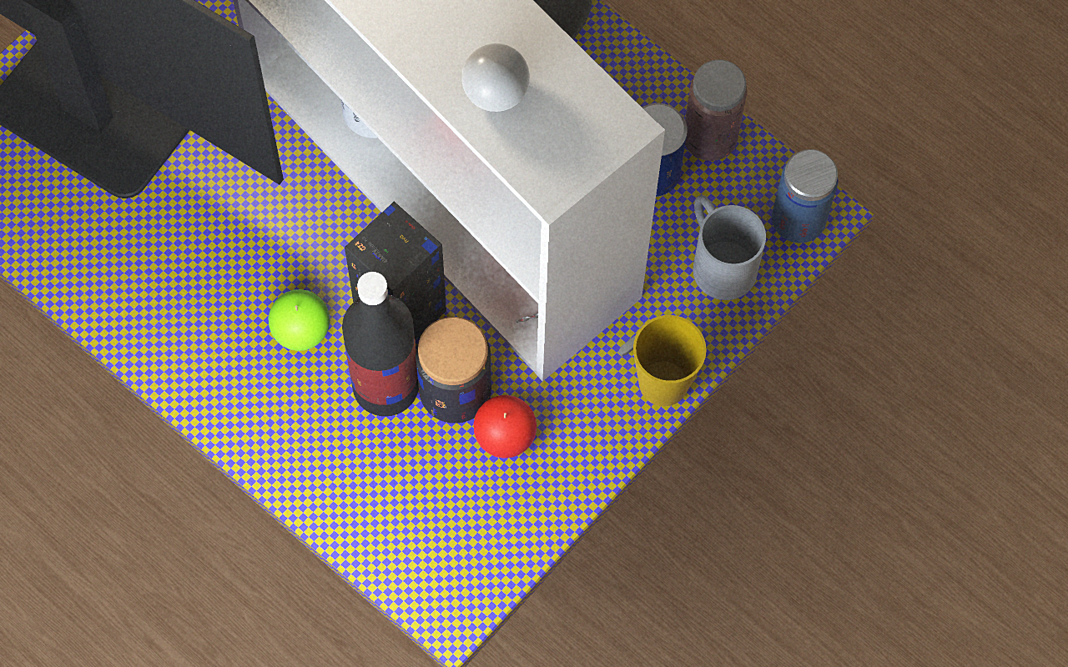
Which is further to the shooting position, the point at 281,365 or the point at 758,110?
the point at 758,110

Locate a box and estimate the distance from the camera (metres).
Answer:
(401, 263), 2.619 metres

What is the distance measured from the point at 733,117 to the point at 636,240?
24.4 cm

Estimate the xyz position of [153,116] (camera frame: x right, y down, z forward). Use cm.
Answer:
(-45.0, -25.7, 288.6)

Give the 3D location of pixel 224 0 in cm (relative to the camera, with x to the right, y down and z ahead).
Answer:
(-37.5, -40.3, 295.4)

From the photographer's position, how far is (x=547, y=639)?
11.285 feet

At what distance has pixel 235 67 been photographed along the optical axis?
250.6 cm

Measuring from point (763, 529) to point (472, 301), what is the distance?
86.3 cm

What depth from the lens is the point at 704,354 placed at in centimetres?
267.8

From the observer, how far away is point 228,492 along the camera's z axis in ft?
11.523

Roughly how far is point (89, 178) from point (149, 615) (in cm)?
82.6

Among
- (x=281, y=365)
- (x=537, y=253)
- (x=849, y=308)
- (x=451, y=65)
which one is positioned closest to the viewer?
(x=451, y=65)

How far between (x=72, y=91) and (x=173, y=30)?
1.073 ft

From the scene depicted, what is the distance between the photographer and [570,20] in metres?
2.923

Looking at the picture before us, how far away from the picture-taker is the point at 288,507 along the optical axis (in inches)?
107.32

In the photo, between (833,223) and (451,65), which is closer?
(451,65)

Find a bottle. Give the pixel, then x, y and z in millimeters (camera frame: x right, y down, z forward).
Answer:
[380, 348], at (-162, 16, 2581)

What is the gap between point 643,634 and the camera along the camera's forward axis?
3.443m

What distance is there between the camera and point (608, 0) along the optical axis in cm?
380.5
